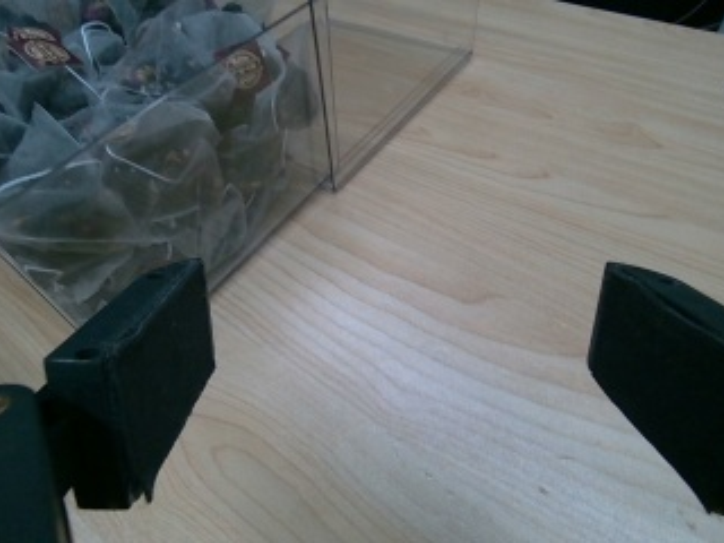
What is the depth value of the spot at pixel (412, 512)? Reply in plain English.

It's about 6.8 inches away.

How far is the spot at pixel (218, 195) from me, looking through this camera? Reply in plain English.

Roughly 8.4 inches from the viewpoint.

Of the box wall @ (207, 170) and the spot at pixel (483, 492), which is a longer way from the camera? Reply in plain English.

The box wall @ (207, 170) is the farther one.

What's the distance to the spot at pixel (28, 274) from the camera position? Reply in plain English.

6.4 inches or so.

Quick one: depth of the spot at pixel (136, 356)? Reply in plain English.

The depth is 2.7 inches.

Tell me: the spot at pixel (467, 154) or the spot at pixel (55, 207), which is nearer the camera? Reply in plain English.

The spot at pixel (55, 207) is closer.

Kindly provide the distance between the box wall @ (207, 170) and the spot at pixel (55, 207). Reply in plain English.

I get 2.4 inches.

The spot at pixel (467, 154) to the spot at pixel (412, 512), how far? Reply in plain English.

8.1 inches

